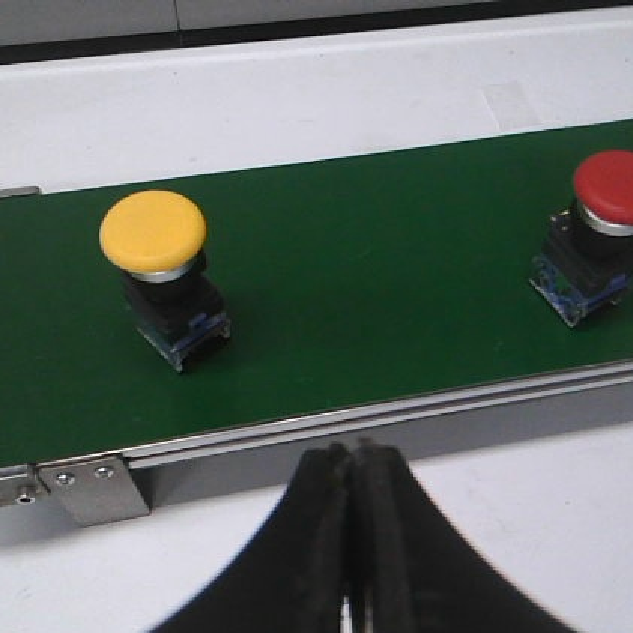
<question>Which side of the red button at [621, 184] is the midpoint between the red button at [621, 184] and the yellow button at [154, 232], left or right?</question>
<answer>left</answer>
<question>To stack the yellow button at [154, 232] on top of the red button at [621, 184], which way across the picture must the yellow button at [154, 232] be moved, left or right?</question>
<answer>right</answer>
